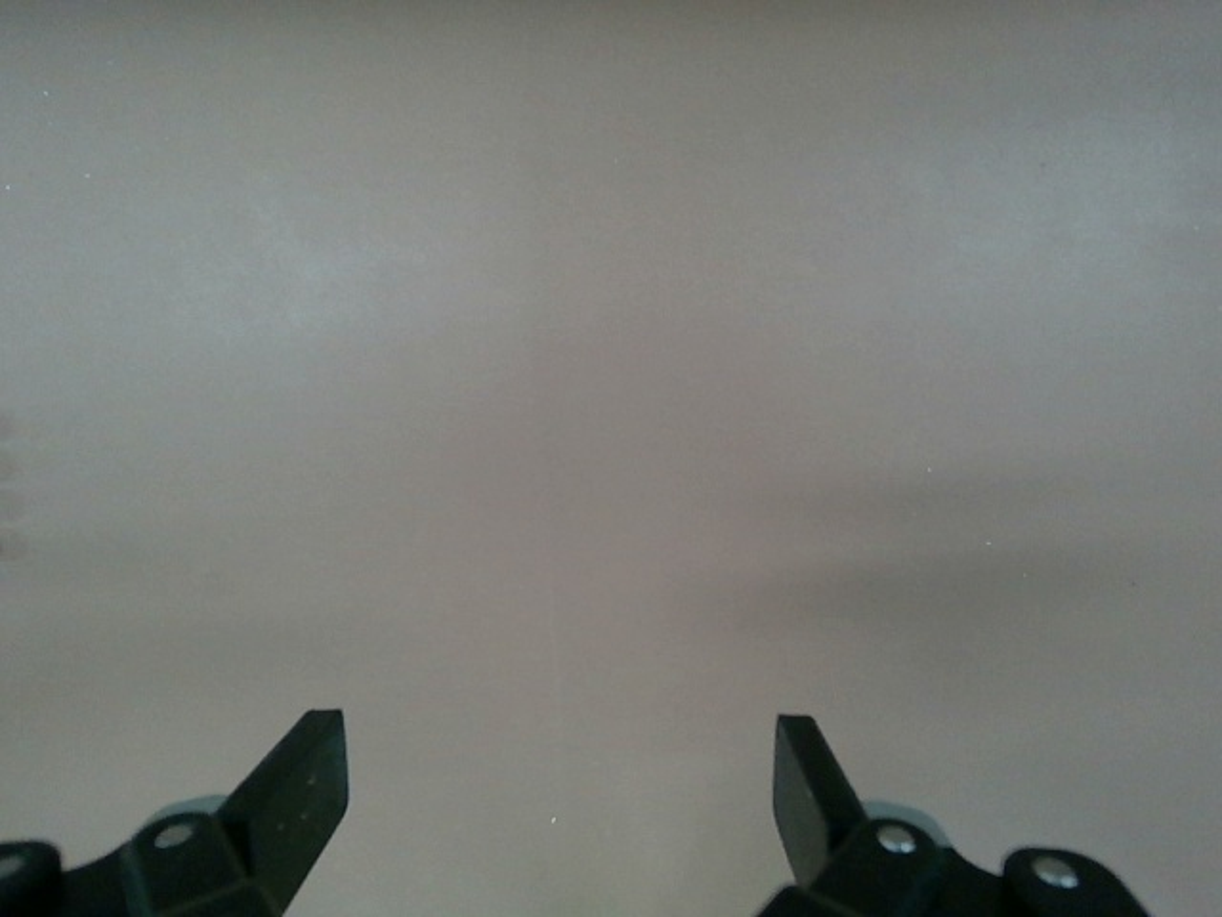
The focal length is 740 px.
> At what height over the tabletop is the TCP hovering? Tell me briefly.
The tips are 41.4 cm up.
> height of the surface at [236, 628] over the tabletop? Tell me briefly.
Its height is 0.0 cm.
